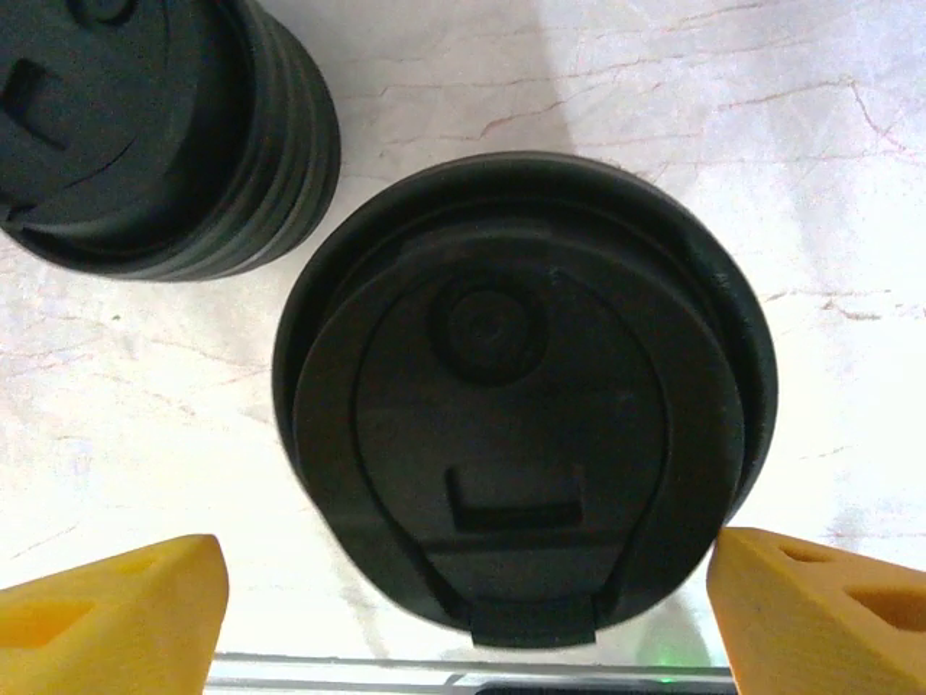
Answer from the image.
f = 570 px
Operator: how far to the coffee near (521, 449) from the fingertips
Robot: 1.0 inches
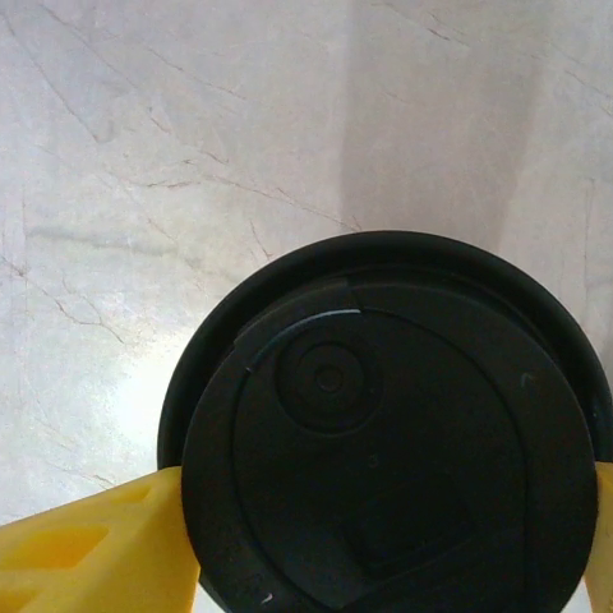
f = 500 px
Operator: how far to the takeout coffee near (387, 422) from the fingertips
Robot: 0.8 inches
